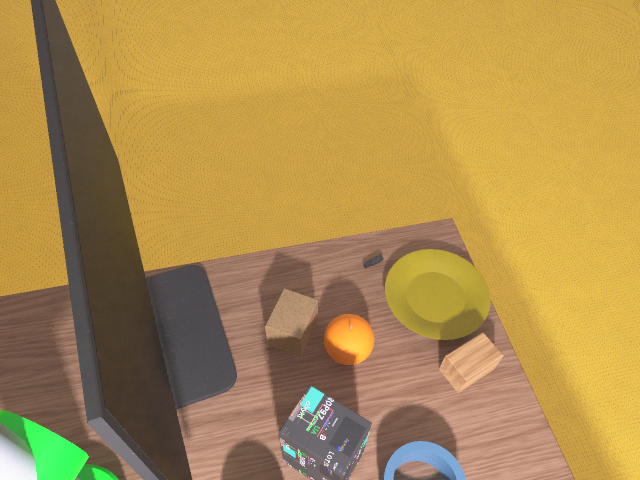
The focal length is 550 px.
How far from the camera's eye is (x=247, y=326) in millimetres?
819

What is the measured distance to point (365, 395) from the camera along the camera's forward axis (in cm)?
75.9

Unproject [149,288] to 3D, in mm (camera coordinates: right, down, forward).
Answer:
(-262, 75, 843)

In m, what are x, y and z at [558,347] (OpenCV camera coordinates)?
(0.690, 0.311, 1.587)

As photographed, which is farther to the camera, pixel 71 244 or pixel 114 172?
pixel 114 172

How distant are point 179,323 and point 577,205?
157.5cm

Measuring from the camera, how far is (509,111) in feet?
7.195

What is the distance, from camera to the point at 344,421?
2.009ft

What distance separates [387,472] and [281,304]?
0.259 m

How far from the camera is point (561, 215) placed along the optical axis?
1880 mm

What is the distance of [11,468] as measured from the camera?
0.432 meters

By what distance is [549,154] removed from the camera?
6.737 feet

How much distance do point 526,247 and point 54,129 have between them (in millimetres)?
1638

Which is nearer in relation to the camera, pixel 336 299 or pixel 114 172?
pixel 114 172

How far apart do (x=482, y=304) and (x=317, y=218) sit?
1.067 metres

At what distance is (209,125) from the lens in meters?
2.115
